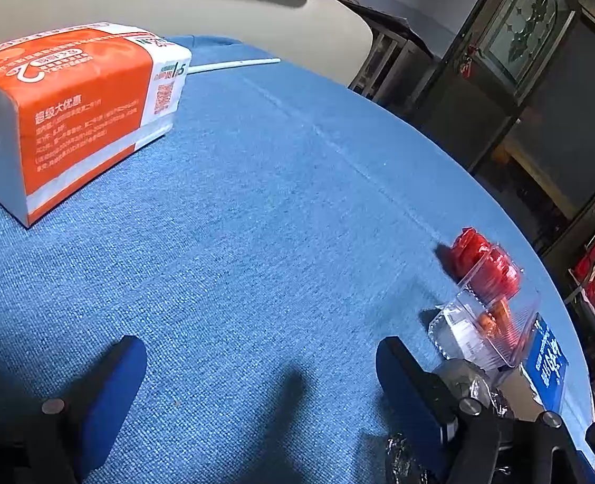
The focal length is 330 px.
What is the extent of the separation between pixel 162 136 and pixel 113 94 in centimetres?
8.8

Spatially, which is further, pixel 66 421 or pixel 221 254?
pixel 221 254

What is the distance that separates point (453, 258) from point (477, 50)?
175.4cm

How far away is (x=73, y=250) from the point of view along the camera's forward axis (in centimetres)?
12.4

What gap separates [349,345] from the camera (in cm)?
16.6

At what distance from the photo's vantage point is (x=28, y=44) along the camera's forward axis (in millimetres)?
97

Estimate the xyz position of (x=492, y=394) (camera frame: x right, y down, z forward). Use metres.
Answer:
(0.095, 0.070, 0.121)

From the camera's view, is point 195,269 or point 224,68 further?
point 224,68

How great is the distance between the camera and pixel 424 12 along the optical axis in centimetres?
194.4

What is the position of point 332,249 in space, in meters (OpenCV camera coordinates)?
(0.024, 0.005, 0.216)

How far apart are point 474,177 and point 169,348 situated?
2.882 meters

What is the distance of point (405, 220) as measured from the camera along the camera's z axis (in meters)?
0.300

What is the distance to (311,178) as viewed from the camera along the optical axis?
0.268m

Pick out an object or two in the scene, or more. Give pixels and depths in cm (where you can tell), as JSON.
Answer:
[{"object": "orange tissue pack", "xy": [65, 112], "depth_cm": 10.3}, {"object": "blue tablecloth", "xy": [260, 207], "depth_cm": 21.0}, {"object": "clear plastic clamshell", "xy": [484, 326]}, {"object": "thin white stick", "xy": [233, 64], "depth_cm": 40.3}]

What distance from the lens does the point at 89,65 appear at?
10.9 cm

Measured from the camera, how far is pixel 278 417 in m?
0.122

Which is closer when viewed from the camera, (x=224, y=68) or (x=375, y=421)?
(x=375, y=421)

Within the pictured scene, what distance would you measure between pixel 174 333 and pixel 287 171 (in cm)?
16.9
